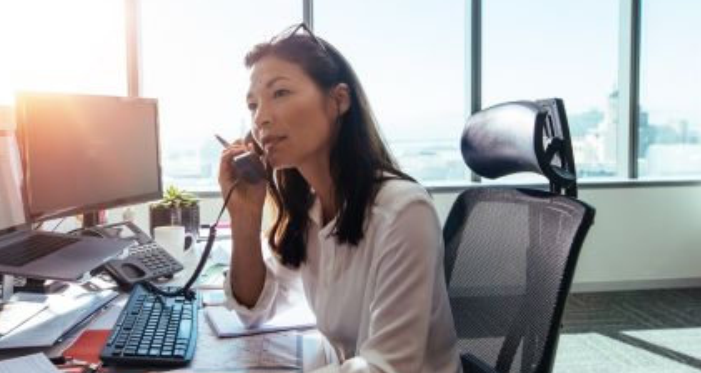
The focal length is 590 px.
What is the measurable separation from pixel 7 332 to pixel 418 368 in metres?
0.75

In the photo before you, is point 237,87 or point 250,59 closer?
point 250,59

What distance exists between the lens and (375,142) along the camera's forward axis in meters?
1.10

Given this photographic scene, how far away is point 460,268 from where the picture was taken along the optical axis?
121 centimetres

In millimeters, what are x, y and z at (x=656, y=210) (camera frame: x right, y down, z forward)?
(1933, 149, 3771)

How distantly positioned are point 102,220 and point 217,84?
1.57 metres

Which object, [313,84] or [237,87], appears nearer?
[313,84]

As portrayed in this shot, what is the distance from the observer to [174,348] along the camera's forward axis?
101 cm

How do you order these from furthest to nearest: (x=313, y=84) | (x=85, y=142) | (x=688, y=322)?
(x=688, y=322)
(x=85, y=142)
(x=313, y=84)

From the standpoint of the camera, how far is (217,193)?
351 cm

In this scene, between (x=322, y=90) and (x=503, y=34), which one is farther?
(x=503, y=34)

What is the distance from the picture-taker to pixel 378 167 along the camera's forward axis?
1.09 metres

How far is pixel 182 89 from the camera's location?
353 centimetres

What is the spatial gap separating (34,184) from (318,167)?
0.78m

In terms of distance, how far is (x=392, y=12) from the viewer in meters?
3.60

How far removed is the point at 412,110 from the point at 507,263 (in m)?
2.69

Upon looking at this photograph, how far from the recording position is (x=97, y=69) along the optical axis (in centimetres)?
351

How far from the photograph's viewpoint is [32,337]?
1.06 metres

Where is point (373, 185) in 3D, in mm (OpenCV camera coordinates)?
(41, -2, 1045)

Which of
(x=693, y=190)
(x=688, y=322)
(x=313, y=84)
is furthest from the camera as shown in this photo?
(x=693, y=190)

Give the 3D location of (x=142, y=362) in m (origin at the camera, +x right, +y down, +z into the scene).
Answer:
(-0.34, 0.28, 0.96)

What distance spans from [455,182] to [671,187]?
1364mm

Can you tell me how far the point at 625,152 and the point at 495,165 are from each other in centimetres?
311
